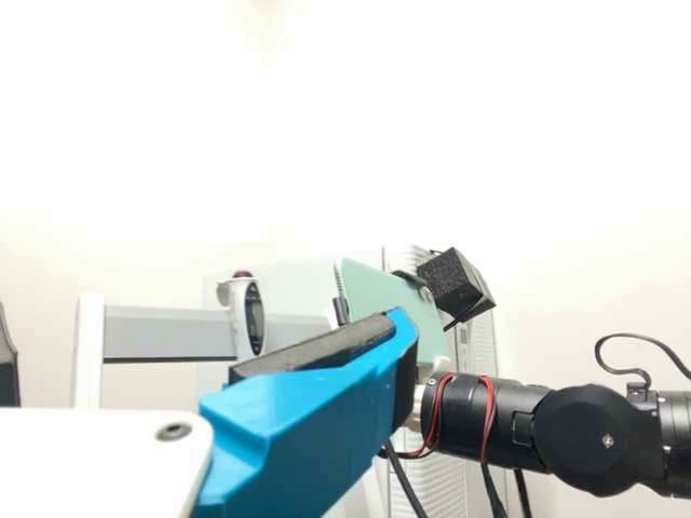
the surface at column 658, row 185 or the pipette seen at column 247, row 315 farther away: The surface at column 658, row 185.
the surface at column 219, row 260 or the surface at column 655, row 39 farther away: The surface at column 219, row 260.
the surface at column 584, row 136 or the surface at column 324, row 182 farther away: The surface at column 324, row 182.
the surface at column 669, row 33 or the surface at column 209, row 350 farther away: The surface at column 669, row 33.
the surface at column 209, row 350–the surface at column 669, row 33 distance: 83 centimeters.
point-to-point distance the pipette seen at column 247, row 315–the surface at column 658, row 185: 65 centimeters.
